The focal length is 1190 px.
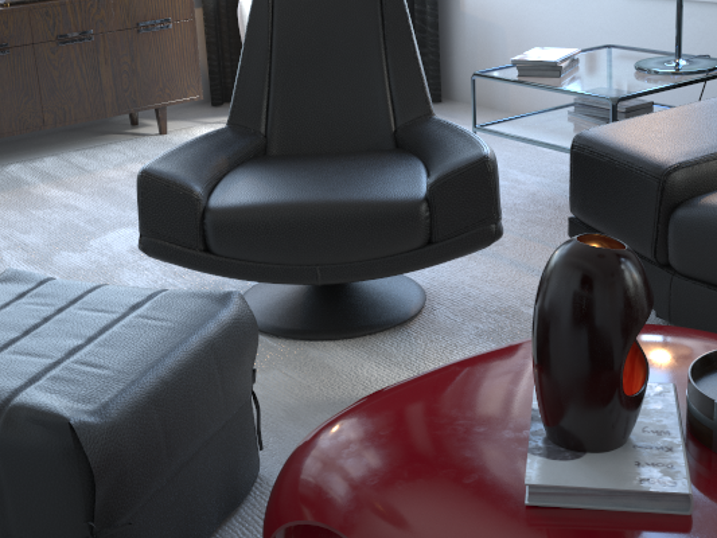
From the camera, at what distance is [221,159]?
2.92m

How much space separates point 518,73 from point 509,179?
0.52m

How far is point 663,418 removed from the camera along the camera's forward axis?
65.6 inches

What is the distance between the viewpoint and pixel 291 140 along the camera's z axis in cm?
313

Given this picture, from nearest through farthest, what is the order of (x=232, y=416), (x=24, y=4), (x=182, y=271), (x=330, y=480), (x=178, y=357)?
(x=330, y=480) → (x=178, y=357) → (x=232, y=416) → (x=182, y=271) → (x=24, y=4)

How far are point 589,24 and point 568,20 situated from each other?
112 millimetres

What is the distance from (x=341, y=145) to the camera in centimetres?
313

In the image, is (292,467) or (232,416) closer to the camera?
(292,467)

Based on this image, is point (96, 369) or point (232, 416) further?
point (232, 416)

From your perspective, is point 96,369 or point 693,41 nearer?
point 96,369

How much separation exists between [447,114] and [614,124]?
215cm

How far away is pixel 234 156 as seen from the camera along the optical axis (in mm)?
2988

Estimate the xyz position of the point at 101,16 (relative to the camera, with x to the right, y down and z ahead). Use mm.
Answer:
(-1003, -985, 4570)

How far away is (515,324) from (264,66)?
3.11ft

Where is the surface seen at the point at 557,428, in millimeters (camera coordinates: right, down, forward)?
(258, 207, 1585)

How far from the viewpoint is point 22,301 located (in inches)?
83.0

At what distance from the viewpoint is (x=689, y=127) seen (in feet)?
9.25

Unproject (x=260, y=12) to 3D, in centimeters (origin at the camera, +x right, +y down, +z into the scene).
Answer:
(-26, -68, 313)

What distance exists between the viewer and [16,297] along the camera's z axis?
7.00ft

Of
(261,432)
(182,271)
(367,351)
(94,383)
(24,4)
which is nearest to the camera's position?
(94,383)

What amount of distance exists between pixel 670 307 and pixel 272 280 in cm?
88

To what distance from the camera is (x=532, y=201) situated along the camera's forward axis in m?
3.75

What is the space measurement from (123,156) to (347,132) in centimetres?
173
